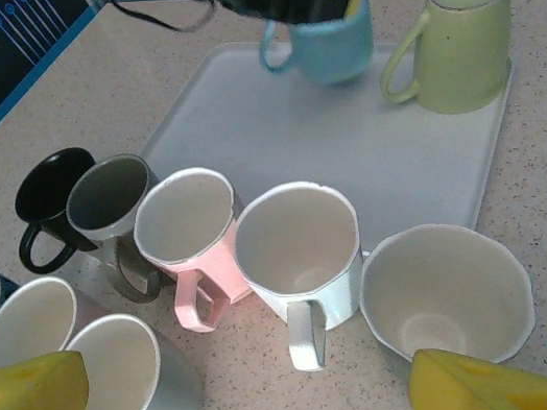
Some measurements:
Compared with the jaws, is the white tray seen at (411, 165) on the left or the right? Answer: right
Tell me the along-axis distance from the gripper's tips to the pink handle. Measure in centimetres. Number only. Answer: 16.9
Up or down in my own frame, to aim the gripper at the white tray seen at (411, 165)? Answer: down
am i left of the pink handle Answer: No
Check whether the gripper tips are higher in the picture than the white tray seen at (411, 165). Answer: No
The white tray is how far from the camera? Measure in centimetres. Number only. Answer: 38.7
